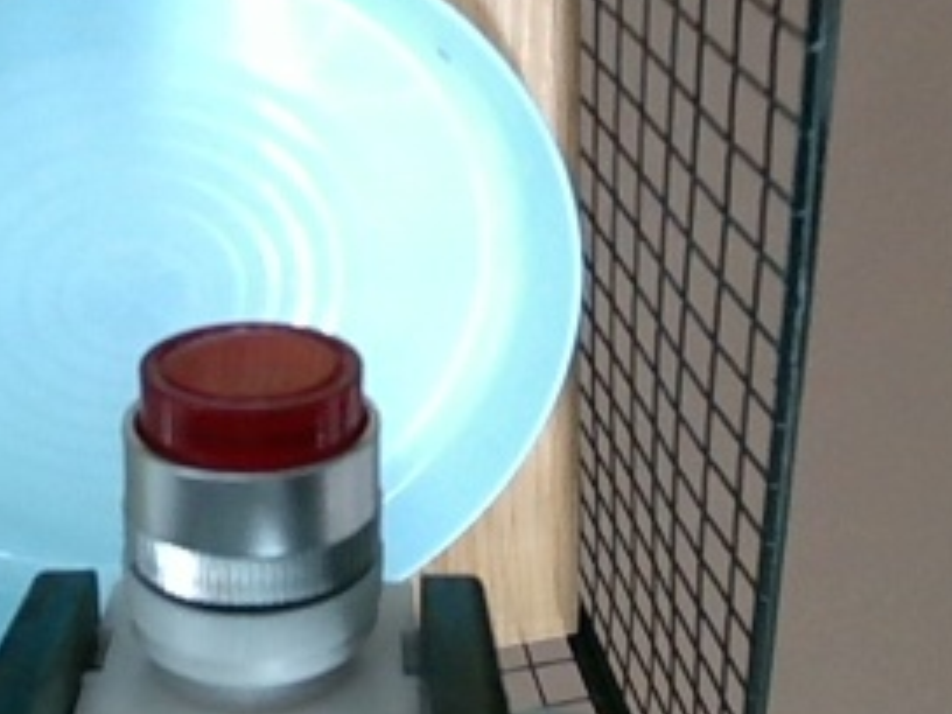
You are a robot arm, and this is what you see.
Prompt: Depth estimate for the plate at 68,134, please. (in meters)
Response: 0.269 m.

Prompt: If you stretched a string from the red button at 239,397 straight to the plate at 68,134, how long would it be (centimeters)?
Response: 14.6 cm.

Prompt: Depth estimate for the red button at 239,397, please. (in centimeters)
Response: 13.4 cm.

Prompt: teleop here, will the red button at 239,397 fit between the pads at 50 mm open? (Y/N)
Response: Y.

